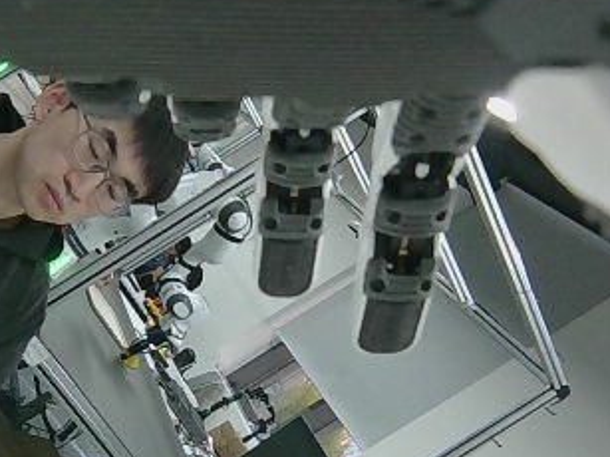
Q1. Estimate how far point (205, 72) lies from point (287, 191) in the physical scene.
A1. 0.114 m.

Q2. Estimate how far point (0, 175) lies from point (366, 293) in the physical scene.
A2. 1.061 m.

Q3. Estimate how far point (245, 76) lies from point (96, 157) in the physical scene.
A3. 1.068 m.

Q4. Less than 3 m between the lens and point (0, 175)? Answer yes or no.
A4. Yes.

Q5. Estimate how far from the lens point (76, 6) is.
A5. 0.095 m.

Q6. Depth to point (205, 72), please.
A6. 0.105 m.

